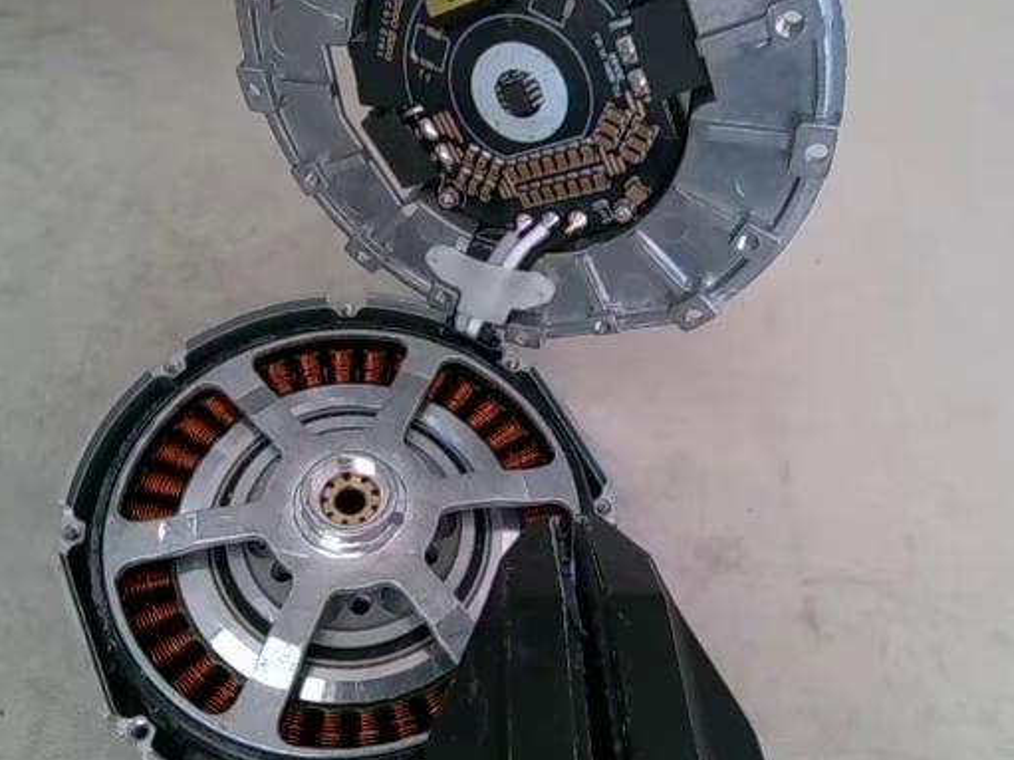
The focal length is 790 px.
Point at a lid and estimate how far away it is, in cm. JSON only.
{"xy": [572, 141], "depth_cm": 10.8}
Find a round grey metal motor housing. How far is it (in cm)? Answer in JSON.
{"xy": [731, 175], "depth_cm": 10.0}
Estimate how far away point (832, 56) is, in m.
0.09
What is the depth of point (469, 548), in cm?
12.3
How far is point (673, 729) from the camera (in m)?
0.06
